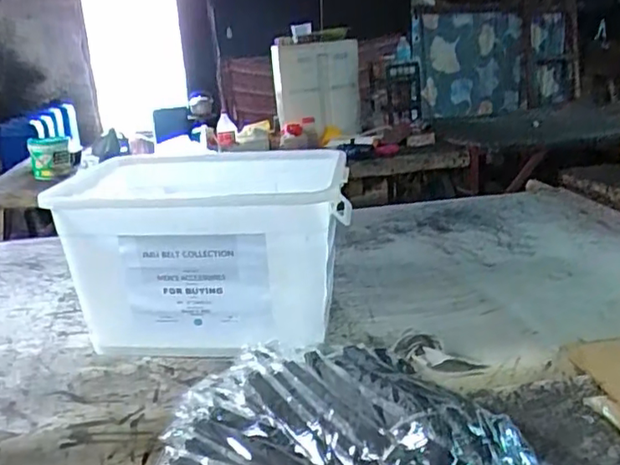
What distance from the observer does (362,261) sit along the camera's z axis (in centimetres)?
184.6

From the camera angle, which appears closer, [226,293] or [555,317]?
[226,293]

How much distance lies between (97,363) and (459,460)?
0.815m

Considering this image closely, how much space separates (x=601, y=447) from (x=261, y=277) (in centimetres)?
66.2

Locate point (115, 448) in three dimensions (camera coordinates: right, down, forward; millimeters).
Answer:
(-338, 375, 1045)

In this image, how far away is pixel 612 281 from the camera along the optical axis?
159.5cm

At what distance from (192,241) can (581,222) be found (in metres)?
1.485

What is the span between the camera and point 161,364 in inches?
49.58

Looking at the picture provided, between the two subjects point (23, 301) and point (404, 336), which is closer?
point (404, 336)

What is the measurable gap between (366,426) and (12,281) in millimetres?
1254

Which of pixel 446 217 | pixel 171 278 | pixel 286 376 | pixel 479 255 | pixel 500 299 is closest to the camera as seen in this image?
pixel 286 376

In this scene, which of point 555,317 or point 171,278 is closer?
point 171,278

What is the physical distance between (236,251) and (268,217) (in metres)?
0.096

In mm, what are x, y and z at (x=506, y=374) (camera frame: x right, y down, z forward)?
(384, 277, 1178)

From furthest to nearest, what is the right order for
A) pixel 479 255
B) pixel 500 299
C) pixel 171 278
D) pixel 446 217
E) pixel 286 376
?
pixel 446 217 > pixel 479 255 > pixel 500 299 > pixel 171 278 > pixel 286 376

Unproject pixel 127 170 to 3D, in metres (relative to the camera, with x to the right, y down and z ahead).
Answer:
(-0.467, -0.159, 1.543)

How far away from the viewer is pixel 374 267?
1.782 m

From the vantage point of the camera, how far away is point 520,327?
4.455 ft

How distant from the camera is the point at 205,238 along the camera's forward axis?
117.1 cm

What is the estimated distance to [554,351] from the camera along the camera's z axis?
125.1 centimetres

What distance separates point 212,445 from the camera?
979 mm

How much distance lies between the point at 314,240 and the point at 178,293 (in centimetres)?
30.4

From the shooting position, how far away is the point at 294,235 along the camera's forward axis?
45.66 inches
